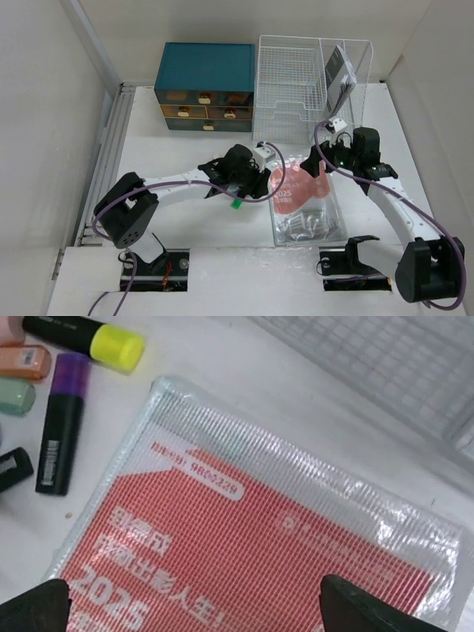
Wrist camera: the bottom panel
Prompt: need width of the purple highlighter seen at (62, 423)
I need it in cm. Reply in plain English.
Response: The estimated width of the purple highlighter seen at (62, 423) is 2.6 centimeters.

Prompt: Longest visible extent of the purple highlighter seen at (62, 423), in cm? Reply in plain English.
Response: Based on the photo, the length of the purple highlighter seen at (62, 423) is estimated at 10.6 centimeters.

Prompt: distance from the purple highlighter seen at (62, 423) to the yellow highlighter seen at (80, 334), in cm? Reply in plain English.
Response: The estimated distance from the yellow highlighter seen at (80, 334) to the purple highlighter seen at (62, 423) is 6.8 centimeters.

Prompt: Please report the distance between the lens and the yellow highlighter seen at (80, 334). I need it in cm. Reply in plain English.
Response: The photo places the yellow highlighter seen at (80, 334) at a depth of 31.8 centimeters.

